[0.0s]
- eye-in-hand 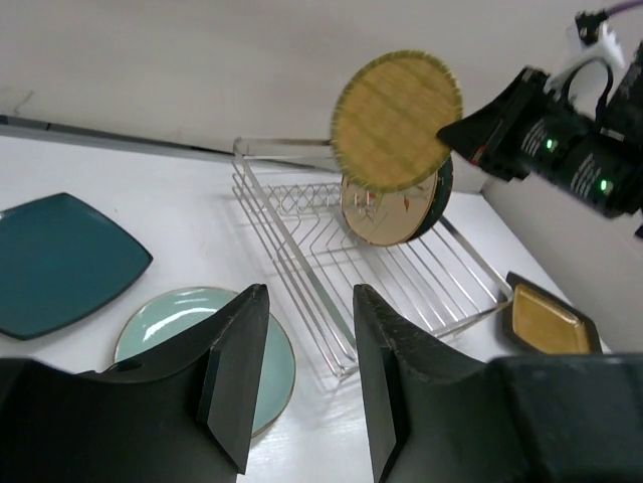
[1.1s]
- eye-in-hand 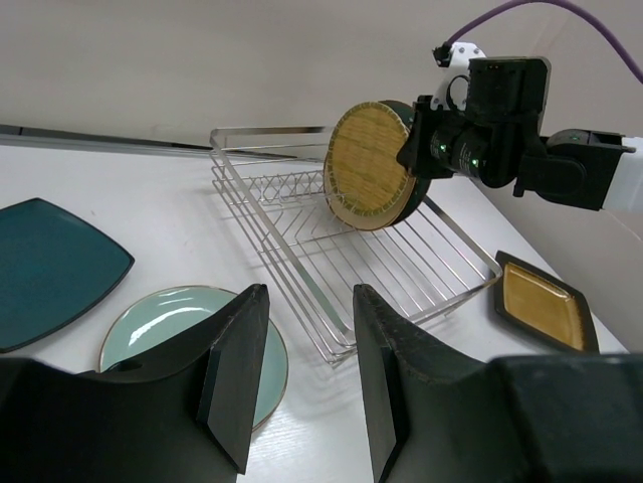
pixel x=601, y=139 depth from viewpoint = 364 mm
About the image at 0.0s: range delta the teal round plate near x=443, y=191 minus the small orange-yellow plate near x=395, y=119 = 120 mm
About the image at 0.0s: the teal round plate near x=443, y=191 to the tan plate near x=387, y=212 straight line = 102 mm
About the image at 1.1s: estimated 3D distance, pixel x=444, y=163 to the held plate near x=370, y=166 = 195 mm
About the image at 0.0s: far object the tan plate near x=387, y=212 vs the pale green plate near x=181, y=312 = the tan plate
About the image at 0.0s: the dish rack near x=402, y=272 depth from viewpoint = 701 mm
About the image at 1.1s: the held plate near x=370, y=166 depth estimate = 626 mm
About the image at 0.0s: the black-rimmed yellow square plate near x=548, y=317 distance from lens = 747 mm
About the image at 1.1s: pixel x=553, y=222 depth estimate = 897 mm
